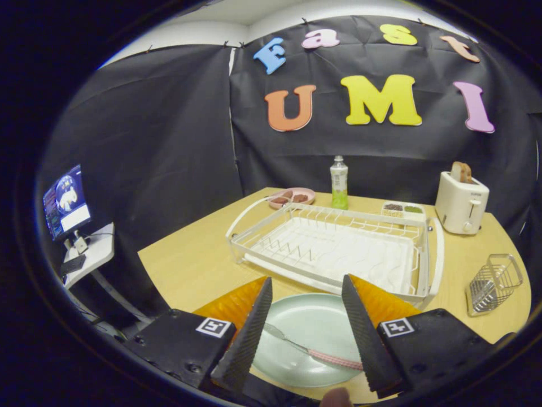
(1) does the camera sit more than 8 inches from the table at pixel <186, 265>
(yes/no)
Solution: Yes.
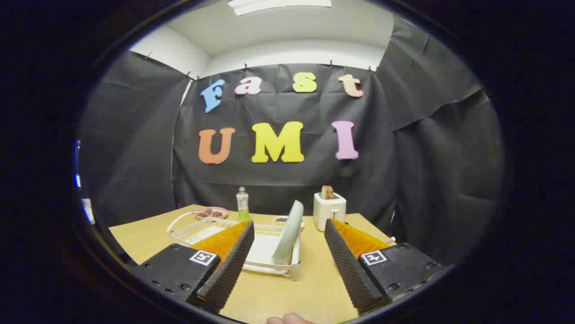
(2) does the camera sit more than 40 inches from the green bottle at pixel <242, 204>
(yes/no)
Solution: No.
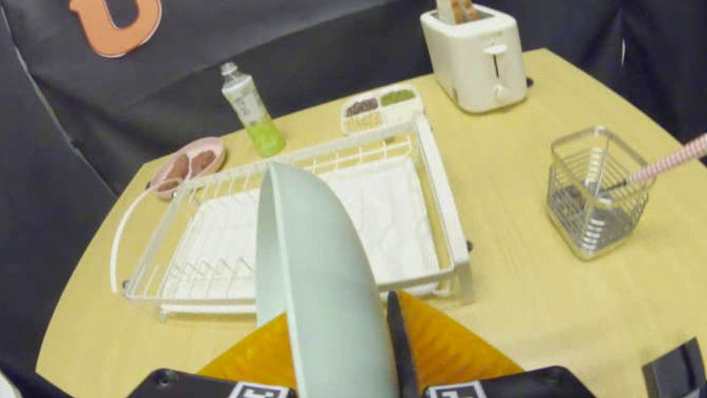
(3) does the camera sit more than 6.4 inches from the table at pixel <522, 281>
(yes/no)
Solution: Yes.
